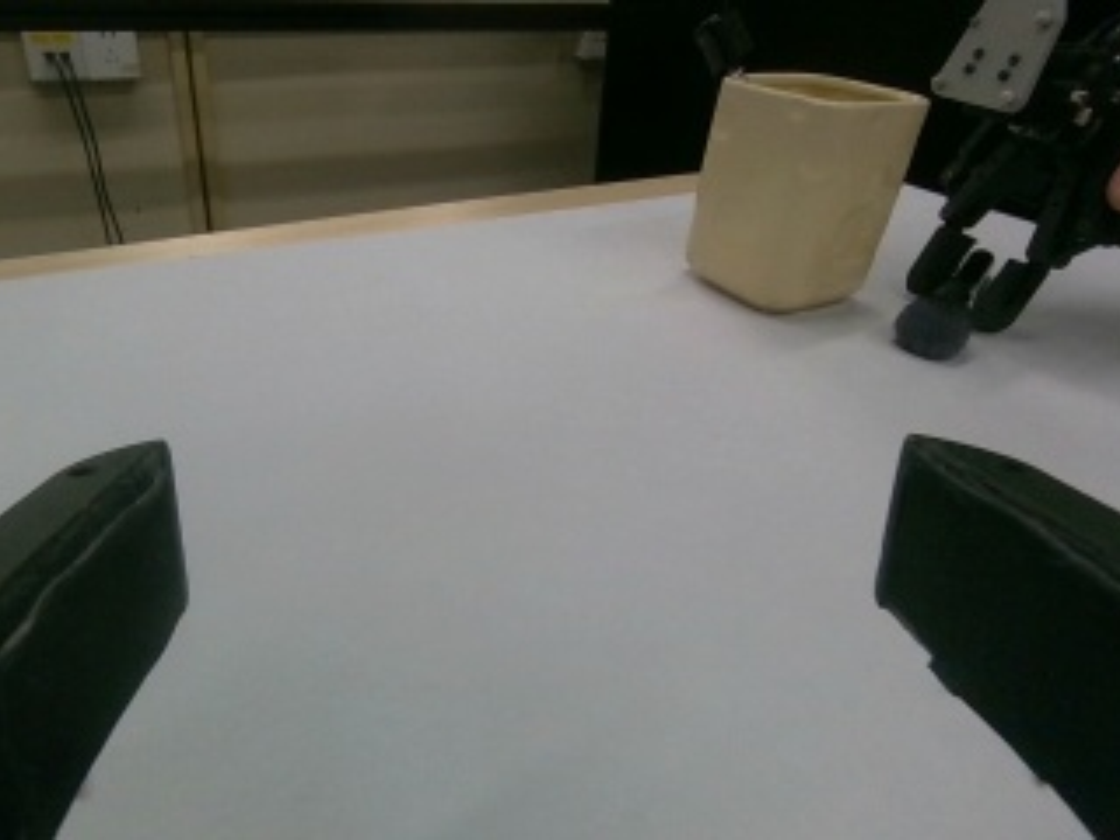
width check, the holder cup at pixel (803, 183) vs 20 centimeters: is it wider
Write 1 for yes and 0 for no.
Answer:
0
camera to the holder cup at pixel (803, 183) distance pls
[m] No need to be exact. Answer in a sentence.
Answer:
The holder cup at pixel (803, 183) appears at a camera distance of 0.37 meters.
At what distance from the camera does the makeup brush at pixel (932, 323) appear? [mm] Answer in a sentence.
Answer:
Along the camera's viewing axis, the makeup brush at pixel (932, 323) is 370 millimeters out.
